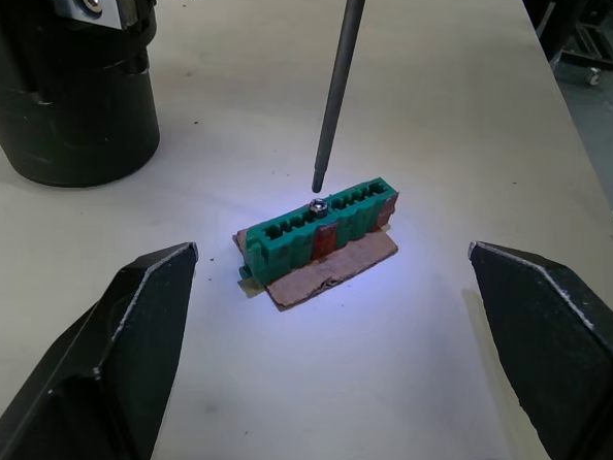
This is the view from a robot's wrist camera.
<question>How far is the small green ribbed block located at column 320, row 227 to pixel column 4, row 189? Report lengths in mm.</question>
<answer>100</answer>
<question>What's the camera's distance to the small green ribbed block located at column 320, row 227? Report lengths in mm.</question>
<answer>110</answer>
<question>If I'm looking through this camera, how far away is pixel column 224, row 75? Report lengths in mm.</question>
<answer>184</answer>
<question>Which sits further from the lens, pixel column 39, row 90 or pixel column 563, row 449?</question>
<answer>pixel column 39, row 90</answer>
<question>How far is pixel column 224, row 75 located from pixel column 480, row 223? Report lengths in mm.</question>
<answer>127</answer>
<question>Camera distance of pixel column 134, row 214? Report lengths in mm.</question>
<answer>125</answer>
